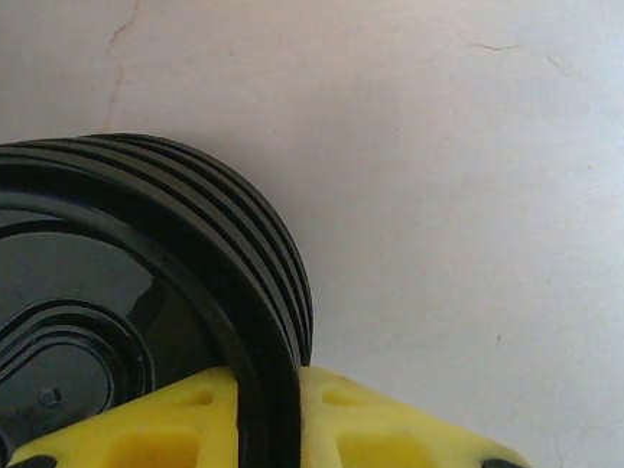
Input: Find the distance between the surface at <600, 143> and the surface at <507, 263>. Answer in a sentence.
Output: It's about 3.7 cm.
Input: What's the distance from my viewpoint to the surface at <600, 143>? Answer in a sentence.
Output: I'd estimate 14.7 cm.
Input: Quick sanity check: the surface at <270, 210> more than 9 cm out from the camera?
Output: yes
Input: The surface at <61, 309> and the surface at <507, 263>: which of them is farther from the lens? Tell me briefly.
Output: Probably the surface at <507, 263>.
